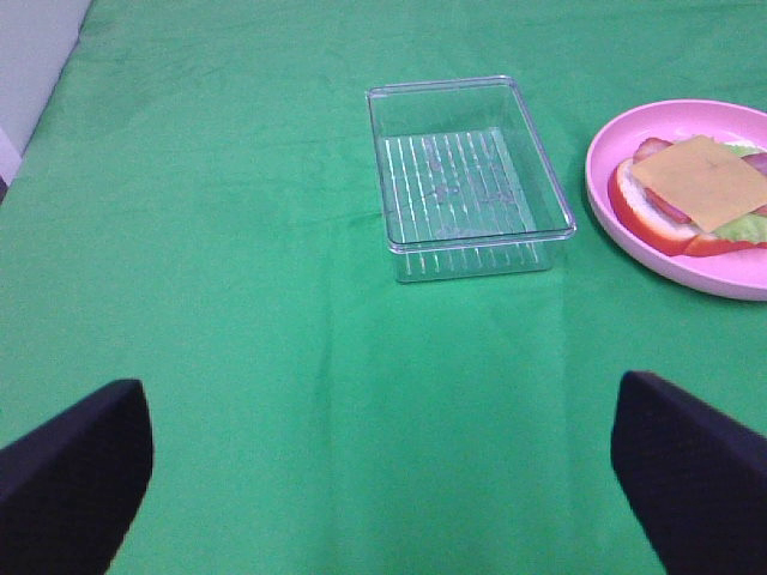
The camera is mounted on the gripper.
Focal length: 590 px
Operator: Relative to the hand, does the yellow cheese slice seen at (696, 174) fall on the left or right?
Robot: That's right.
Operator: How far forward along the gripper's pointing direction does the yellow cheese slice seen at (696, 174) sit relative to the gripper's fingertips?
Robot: 360 millimetres from the fingertips.
